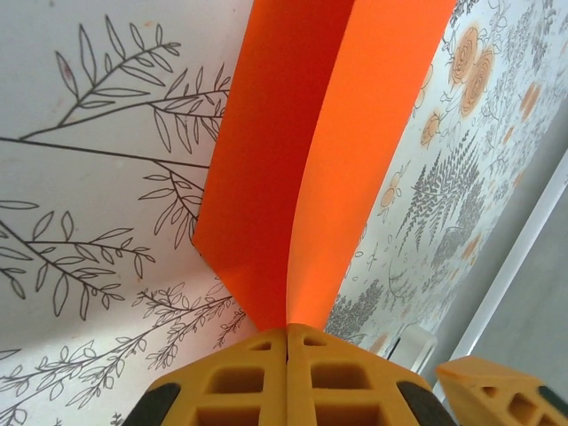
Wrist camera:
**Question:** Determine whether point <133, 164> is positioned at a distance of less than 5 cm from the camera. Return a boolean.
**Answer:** false

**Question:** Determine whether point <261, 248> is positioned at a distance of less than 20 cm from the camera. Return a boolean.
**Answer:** true

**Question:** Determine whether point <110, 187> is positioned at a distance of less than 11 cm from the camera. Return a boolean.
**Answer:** true

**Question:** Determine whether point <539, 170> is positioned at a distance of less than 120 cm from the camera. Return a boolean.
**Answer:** true

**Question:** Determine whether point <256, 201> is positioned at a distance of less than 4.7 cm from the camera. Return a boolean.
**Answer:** false

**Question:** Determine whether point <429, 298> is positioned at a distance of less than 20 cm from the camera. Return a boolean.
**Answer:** false

